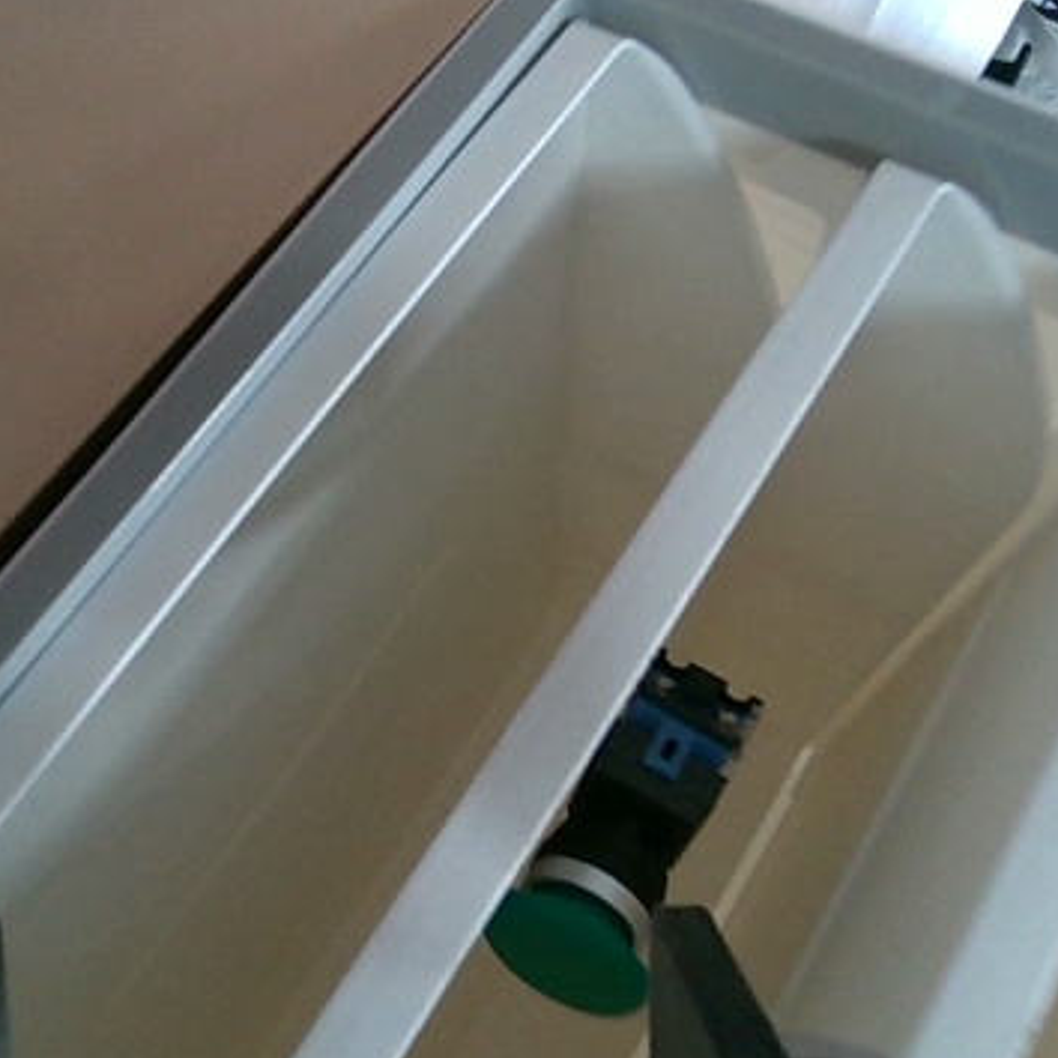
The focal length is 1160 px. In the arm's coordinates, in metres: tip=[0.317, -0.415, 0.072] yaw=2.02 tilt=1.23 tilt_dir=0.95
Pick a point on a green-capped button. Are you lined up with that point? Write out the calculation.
Green-capped button: pixel (581, 933)
Going straight down, the gripper lands at: (70, 741)
Error right in the image: about 0.034 m
Error up in the image: about -0.061 m
Image right, in the arm's axes = (cos(yaw), sin(yaw)) = (cos(2.02), sin(2.02)) = (-0.434, 0.901)
Image up, in the arm's axes = (-sin(yaw), cos(yaw)) = (-0.901, -0.434)
Move = error right * image right + error up * image up = 0.034 * (-0.434, 0.901) + (-0.061) * (-0.901, -0.434) = (0.040, 0.057) m
Goal = tip + move = (0.317, -0.415) + (0.040, 0.057) = (0.357, -0.358) m
Distance to move = sqrt(0.040^2 + 0.057^2) = 0.070 m
Lined up (within 0.02 m)? 0.070 >= 0.02, so no
